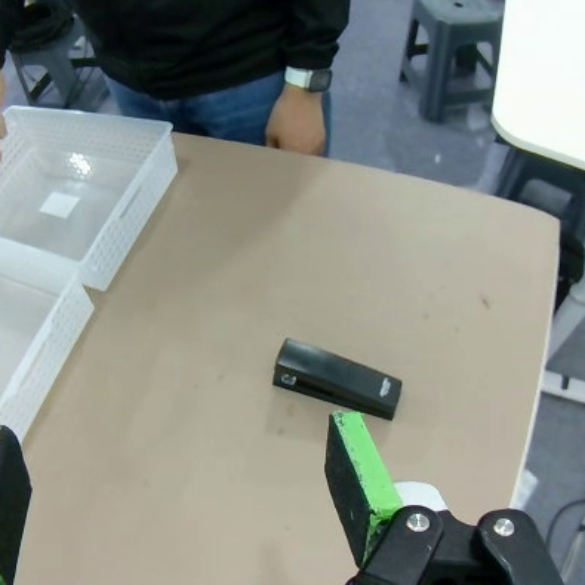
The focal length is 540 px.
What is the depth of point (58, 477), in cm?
50.3
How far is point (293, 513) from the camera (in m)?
0.448
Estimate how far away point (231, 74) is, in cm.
72.8
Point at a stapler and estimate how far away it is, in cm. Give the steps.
Location: (338, 379)
Edge pixels: (275, 360), (398, 399)
Size in the image = sqrt((398 - 275)**2 + (399 - 360)**2) = 129 px
Physical size ~ 11.3 cm
Distance = focal length * physical size / size in the image = 540 * 11.3 / 129 = 47.3 cm
